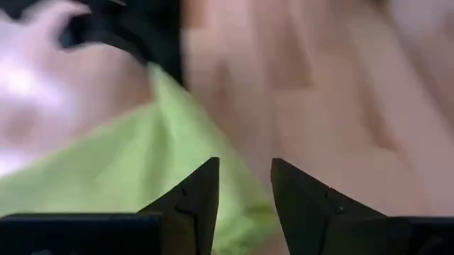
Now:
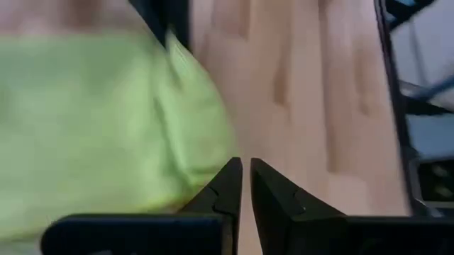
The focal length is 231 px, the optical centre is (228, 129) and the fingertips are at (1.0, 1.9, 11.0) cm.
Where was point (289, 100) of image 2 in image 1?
[396, 143]
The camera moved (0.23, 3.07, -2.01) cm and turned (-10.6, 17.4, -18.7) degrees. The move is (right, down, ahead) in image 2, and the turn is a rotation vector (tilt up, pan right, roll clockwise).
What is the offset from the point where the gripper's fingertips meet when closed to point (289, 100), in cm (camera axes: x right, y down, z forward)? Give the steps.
Match in image 1: (396, 143)
Lens distortion: small
Corrected for the turn = (396, 143) rotated by (10.6, -17.4, 18.7) degrees = (301, 136)
Shift in y = 136 - 100 = 36 px
Pixels from centre = 136 - 129 = 7 px
Depth = (focal length · move down - pixels from centre · move ahead) / shift = (231 · 3.07 - 7 · (-2.01)) / 36 = (709.17 - (-14.07)) / 36 = 723.24 / 36 = 20.1 cm
Right of the camera = (x - centre x) · depth / focal length = (289 - 228) · 20.1 / 231 = 5.3 cm
Down from the camera = (y - centre y) · depth / focal length = (100 - 129) · 20.1 / 231 = -2.5 cm
Offset = (right, down, depth) - fingertips = (5.3, -2.5, 20.1) - (1.0, 1.9, 11.0) = (4.3, -4.4, 9.1) cm
Would closing now pinch that exact spot? no
